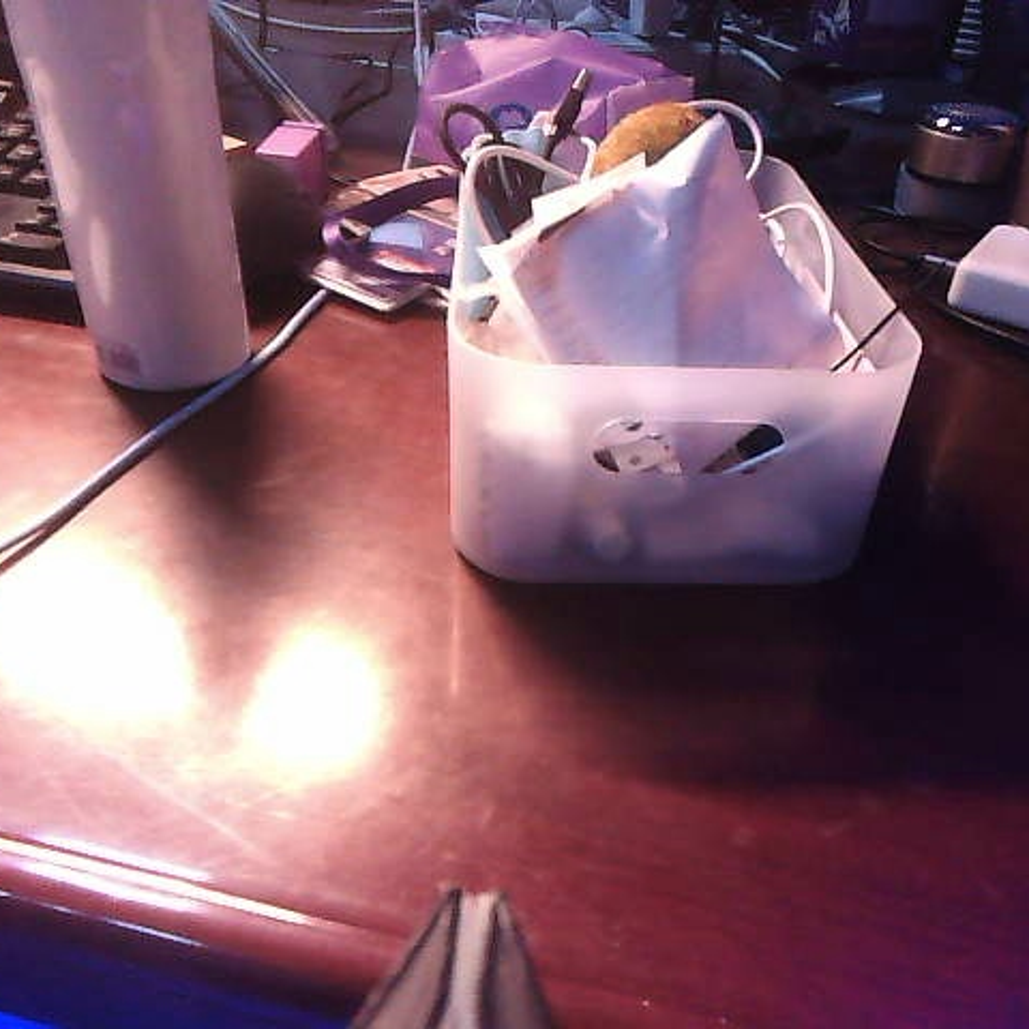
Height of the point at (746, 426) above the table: 2.6 inches
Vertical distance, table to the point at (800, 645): 0.0 inches
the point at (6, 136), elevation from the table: 1.6 inches
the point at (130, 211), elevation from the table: 3.1 inches
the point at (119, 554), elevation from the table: 0.0 inches
